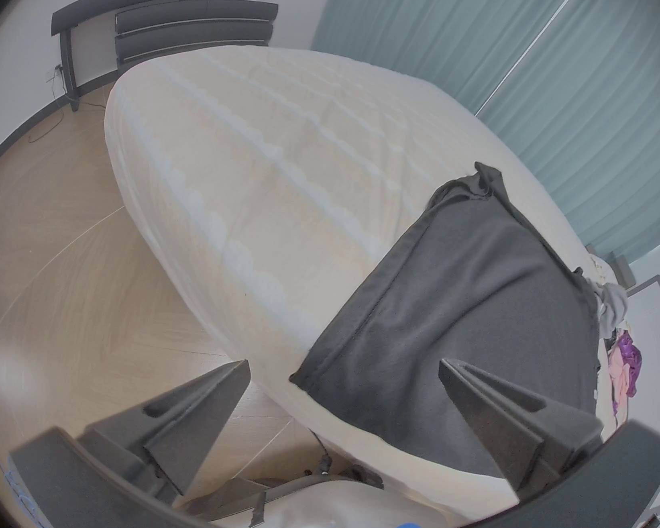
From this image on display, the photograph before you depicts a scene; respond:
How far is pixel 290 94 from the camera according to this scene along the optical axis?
0.741 feet

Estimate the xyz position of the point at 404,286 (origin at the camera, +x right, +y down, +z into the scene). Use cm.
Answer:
(5.1, 1.5, 13.7)

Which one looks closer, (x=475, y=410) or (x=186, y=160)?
(x=475, y=410)

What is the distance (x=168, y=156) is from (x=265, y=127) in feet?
0.302

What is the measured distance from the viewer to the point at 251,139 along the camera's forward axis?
0.165m

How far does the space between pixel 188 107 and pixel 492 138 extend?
1070mm

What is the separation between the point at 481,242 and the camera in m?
0.199

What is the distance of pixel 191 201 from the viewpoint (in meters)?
0.132

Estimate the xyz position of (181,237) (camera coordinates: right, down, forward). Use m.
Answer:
(-0.109, -0.019, 0.136)

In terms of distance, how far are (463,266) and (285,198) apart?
0.162 m

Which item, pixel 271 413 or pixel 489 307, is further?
pixel 271 413

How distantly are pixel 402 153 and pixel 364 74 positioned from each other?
392 millimetres

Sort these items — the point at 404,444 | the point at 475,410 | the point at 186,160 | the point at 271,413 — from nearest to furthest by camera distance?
the point at 475,410, the point at 404,444, the point at 186,160, the point at 271,413

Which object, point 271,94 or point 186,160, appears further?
point 271,94

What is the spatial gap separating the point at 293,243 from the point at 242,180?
2.58 inches

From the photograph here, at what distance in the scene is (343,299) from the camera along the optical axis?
0.129 metres

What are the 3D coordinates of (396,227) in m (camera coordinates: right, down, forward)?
(0.055, -0.031, 0.169)

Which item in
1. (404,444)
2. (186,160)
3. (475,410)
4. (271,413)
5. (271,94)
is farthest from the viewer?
(271,413)

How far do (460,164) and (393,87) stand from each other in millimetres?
331

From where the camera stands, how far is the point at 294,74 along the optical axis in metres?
0.274

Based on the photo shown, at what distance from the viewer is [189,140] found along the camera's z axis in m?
0.148

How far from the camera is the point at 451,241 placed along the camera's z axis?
17.9cm

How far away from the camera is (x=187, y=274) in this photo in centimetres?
15.8
